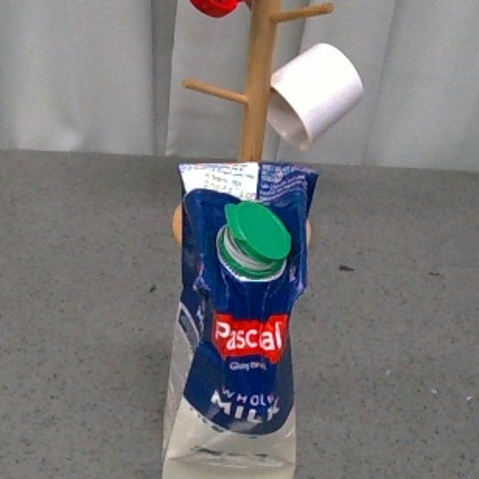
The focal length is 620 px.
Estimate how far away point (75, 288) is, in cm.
51.5
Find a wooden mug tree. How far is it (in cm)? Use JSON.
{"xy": [268, 16], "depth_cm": 46.3}
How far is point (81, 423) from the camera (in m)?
0.407
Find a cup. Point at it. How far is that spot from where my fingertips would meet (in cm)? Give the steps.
Where the fingertips would meet: at (256, 317), depth ≈ 10.2 cm
Cup: at (316, 86), depth ≈ 50.4 cm
Forward = object depth - fingertip depth = 50.4 - 10.2 = 40.2 cm
Right of the fingertips ≈ 8.9 cm
Down from the fingertips ≈ -11.4 cm
Total distance = √(forward² + right² + down²) = √(40.2² + 8.9² + (-11.4)²) = 42.7 cm
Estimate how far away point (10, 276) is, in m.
0.523
